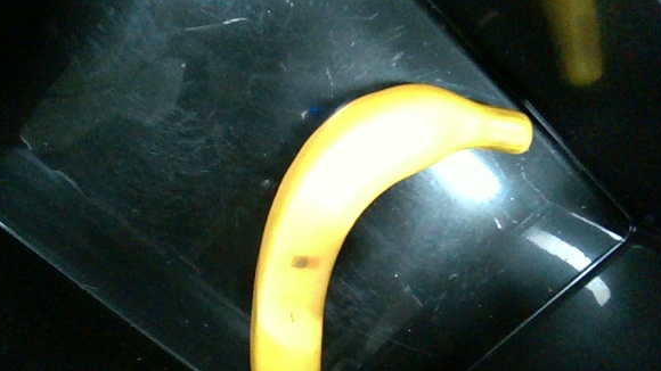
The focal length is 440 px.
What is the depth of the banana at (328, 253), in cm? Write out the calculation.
Actual span ≈ 14.0 cm
Edges: (251, 350), (458, 94)
Span in the image = √((458 - 251)² + (350 - 94)²) = 329 px
Depth = focal length × actual span / span in the image = 440 × 14.0 / 329 = 18.7 cm
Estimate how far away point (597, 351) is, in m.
0.198
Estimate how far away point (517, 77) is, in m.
0.188
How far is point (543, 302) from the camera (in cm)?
23.2
